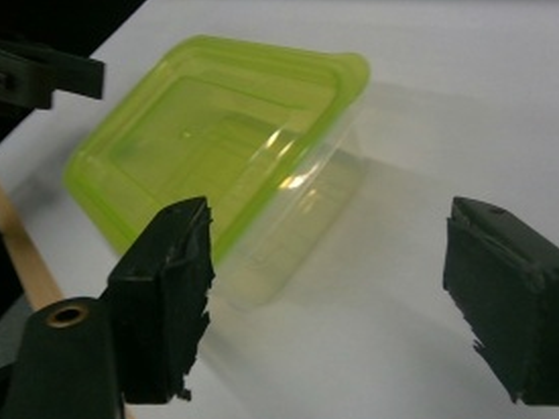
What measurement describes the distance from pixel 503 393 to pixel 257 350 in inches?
3.59

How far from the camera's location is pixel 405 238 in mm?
172

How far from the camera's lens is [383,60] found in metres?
0.236

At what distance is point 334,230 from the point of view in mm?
192

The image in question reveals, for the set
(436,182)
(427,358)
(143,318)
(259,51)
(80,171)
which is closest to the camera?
(143,318)

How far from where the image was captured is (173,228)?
8.4cm

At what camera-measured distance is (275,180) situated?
0.159 m

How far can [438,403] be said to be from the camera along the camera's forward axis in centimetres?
13.7

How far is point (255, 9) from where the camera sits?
35.0 cm

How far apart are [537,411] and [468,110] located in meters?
0.121

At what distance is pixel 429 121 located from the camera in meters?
0.197

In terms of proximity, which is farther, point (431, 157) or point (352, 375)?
point (431, 157)

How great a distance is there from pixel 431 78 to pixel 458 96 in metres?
0.020

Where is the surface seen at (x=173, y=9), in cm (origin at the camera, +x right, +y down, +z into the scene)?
(-10.6, -20.2, 44.4)

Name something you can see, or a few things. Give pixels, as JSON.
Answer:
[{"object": "box", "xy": [212, 145]}]

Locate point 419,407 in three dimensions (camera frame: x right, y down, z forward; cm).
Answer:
(4.5, 6.3, 13.9)

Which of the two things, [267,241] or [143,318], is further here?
[267,241]

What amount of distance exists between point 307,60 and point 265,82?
0.090ft
